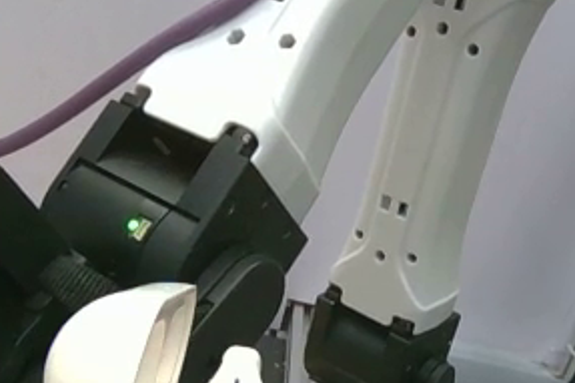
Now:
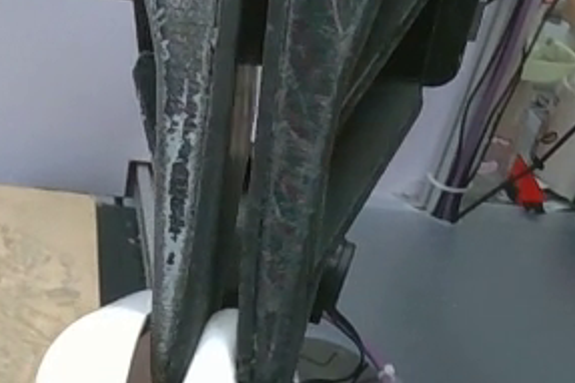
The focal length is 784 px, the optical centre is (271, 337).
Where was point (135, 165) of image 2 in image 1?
[292, 305]
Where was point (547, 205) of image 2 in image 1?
out of view
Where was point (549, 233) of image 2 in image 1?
out of view
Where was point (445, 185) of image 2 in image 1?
out of view
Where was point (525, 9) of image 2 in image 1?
out of view
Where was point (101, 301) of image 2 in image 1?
out of view
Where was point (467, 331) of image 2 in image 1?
out of view
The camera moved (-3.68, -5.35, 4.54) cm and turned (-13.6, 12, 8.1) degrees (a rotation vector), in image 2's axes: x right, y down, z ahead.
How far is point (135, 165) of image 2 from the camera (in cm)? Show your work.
In image 1: (292, 305)
Lens distortion: small
Corrected for the turn = (292, 305) rotated by (13.6, -12, -8.1) degrees = (105, 120)
Disparity in y = 120 − 165 = -45 px
Pixels from centre = 120 − 337 = -217 px
Depth = (focal length × move down − pixels from centre × move ahead) ÷ disparity = (784 × (-5.35) − (-217) × 4.54) ÷ (-45) = (-4194.4 − (-985.18)) ÷ (-45) = -3209.22 ÷ (-45) = 71.3 cm
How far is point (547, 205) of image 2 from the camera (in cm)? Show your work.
In image 1: out of view, so can't triangulate
Depth by eye ≈ 84.3 cm
